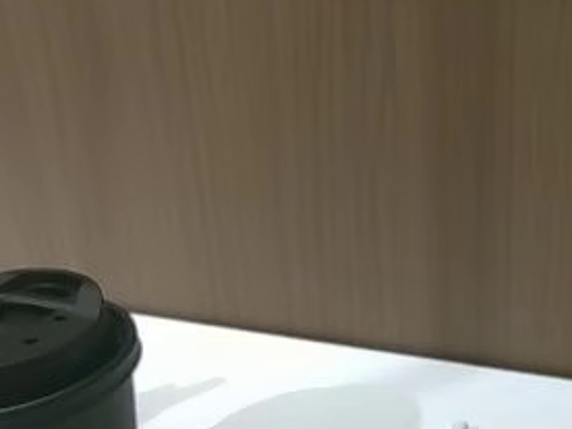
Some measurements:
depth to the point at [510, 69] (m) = 0.386
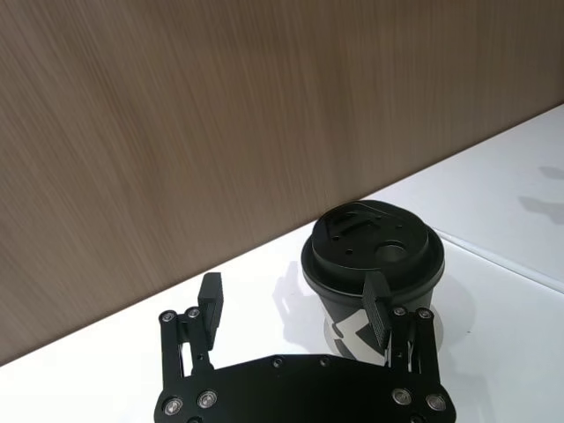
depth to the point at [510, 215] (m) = 0.407
